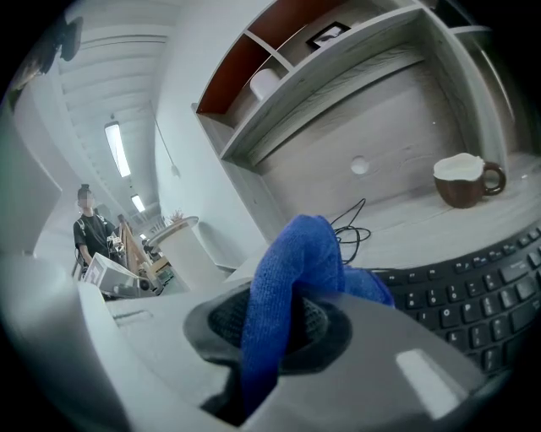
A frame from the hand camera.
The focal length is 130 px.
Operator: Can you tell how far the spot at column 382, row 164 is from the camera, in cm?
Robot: Around 24.9 centimeters
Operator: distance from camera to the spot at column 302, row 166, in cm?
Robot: Around 37.8 centimeters
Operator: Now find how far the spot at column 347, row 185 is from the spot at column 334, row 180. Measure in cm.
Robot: Around 3.9 centimeters
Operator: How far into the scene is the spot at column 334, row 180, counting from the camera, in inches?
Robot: Around 13.5 inches
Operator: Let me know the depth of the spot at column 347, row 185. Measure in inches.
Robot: Around 12.9 inches
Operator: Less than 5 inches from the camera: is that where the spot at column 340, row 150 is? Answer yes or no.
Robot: No
